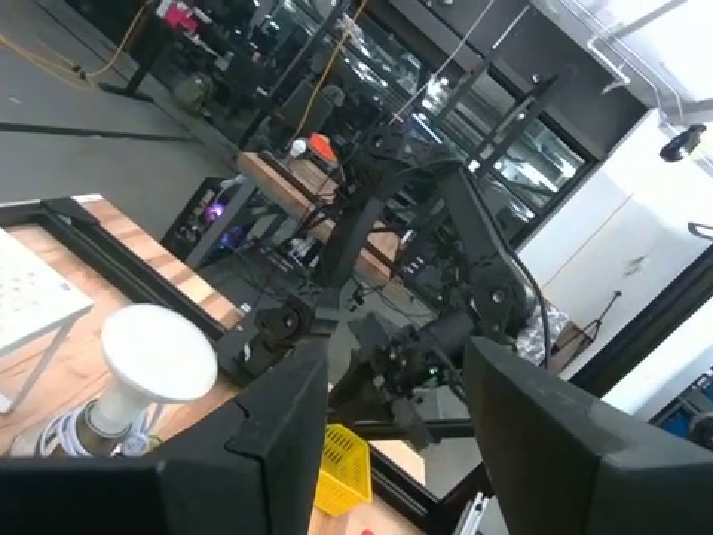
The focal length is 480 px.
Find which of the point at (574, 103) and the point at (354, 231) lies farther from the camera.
the point at (574, 103)

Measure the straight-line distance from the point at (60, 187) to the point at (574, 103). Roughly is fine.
409 centimetres

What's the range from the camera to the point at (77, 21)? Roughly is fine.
432 centimetres

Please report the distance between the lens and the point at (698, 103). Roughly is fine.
375 centimetres

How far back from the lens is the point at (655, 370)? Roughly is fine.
388 centimetres

